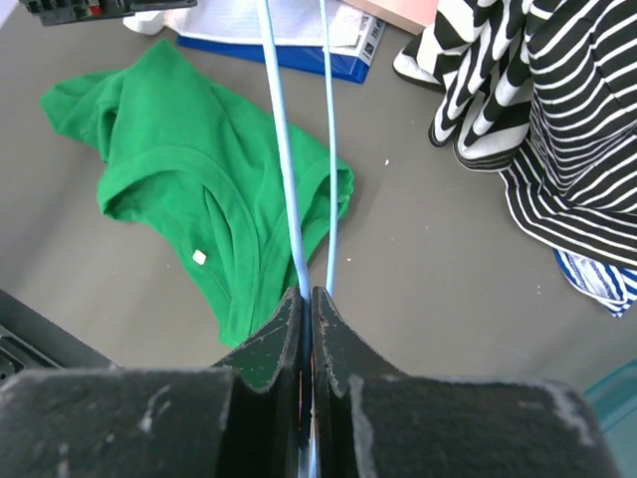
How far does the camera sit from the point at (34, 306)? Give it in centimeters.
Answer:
42.1 cm.
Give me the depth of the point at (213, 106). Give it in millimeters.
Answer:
386 mm.
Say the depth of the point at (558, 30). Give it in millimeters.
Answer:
156 mm.
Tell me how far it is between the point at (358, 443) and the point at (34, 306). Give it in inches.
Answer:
19.8 in.
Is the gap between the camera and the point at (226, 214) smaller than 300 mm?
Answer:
No.
